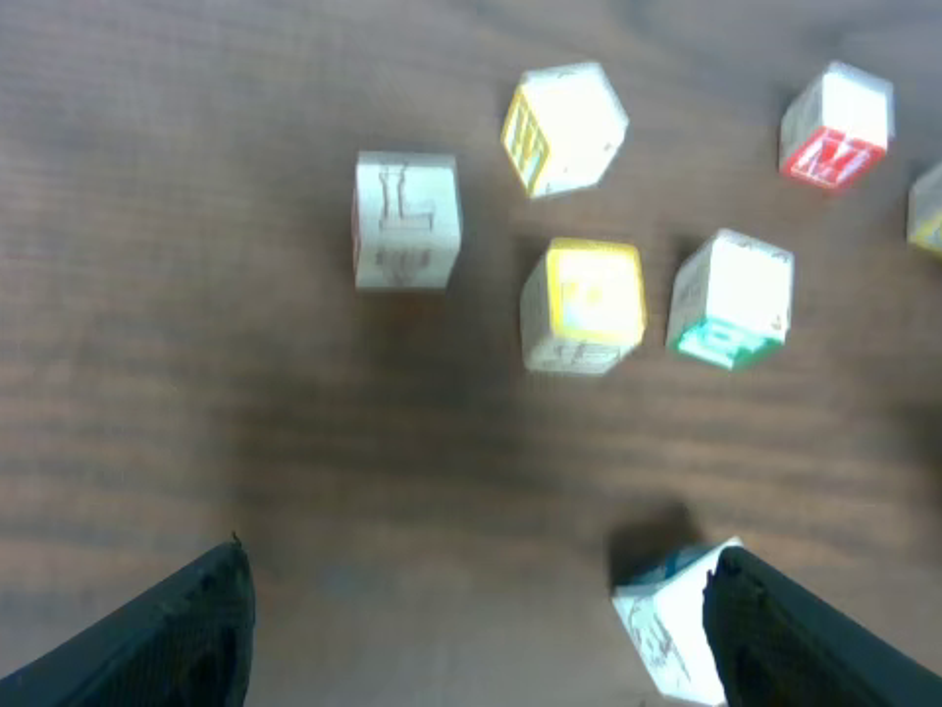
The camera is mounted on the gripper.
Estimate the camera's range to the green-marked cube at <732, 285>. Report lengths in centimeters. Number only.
21.6

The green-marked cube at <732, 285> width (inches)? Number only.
1.7

